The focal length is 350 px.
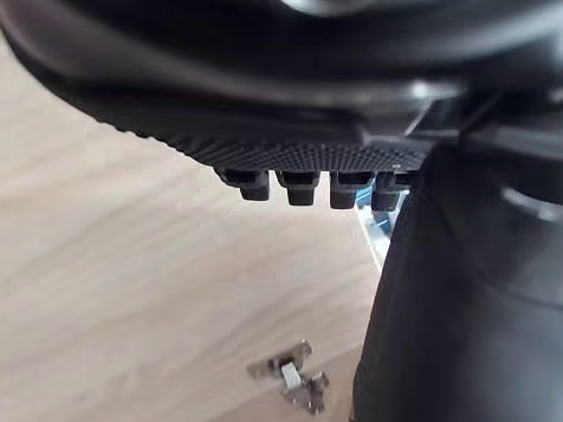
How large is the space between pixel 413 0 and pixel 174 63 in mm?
31

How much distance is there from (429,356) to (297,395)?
30.2 cm

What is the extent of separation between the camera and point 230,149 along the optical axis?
0.077 m

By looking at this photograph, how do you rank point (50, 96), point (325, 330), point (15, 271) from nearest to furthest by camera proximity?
point (50, 96), point (15, 271), point (325, 330)

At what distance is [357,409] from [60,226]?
0.216 metres

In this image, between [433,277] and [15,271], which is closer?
[433,277]

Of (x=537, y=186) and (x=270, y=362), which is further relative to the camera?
(x=270, y=362)

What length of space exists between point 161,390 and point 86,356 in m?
0.063

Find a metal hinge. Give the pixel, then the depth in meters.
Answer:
[289,372], 0.297 meters

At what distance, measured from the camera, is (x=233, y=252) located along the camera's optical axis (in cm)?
24.4

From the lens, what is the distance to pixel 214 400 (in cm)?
30.3

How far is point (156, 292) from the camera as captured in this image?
25.1cm

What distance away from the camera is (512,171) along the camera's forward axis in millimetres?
45

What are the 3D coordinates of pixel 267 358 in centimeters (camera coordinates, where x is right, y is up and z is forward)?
(-1.2, -12.4, 28.8)

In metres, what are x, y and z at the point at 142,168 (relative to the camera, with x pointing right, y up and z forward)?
(-0.078, 0.023, 0.215)

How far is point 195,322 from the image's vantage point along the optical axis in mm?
265

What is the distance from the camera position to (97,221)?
0.227m

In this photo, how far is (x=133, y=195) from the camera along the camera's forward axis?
0.726 feet
